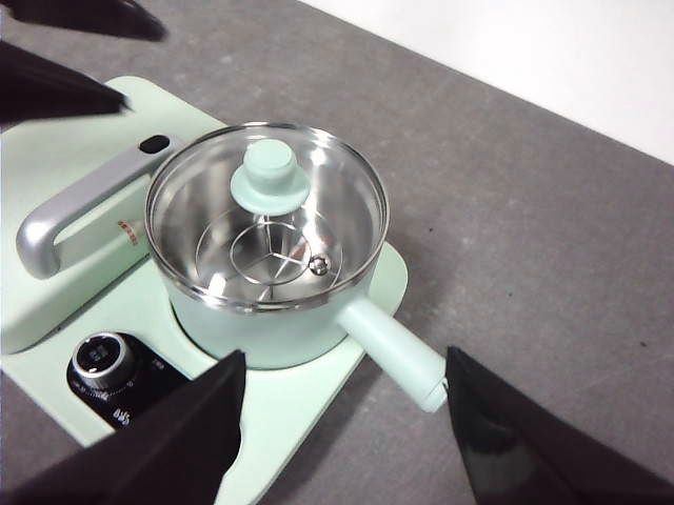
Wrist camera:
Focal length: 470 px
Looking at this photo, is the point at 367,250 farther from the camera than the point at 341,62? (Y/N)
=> N.
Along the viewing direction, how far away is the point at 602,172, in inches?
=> 23.3
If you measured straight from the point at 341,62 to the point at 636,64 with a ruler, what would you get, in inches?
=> 14.6
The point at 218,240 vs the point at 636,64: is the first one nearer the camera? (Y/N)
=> Y.
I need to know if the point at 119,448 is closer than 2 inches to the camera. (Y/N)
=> N.
